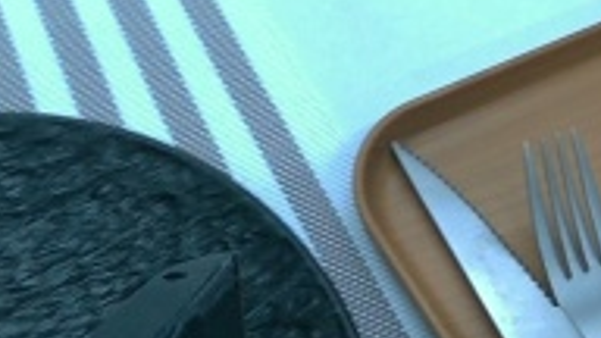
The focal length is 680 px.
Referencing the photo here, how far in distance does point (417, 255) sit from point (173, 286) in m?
0.116

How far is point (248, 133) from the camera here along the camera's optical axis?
0.229 metres

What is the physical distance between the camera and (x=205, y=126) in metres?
0.232

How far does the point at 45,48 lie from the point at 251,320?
0.446 feet

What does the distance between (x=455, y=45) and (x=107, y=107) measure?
120mm

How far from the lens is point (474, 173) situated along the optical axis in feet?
0.689

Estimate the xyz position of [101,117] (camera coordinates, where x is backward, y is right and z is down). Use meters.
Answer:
(-0.235, -0.061, -0.015)

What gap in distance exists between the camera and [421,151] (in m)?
0.216

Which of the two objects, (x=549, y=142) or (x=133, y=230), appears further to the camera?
(x=549, y=142)

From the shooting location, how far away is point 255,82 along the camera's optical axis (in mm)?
243

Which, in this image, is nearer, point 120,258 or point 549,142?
point 120,258

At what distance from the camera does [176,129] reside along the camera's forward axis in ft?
0.759

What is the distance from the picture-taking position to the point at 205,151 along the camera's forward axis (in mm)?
226

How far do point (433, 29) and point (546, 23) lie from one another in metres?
0.044

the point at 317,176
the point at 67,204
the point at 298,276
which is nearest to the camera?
the point at 298,276

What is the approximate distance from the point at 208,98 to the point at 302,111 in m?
0.031

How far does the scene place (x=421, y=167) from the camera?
0.685ft

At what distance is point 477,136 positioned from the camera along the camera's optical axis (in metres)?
0.219

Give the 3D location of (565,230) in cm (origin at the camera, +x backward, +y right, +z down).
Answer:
(-19.3, 7.9, 1.8)

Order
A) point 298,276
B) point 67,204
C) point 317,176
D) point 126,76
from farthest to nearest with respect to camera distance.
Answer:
point 126,76
point 317,176
point 67,204
point 298,276

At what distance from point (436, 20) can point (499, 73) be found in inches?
1.68

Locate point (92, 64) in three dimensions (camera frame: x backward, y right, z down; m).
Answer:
(-0.250, -0.067, -0.034)

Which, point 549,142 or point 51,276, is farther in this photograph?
point 549,142
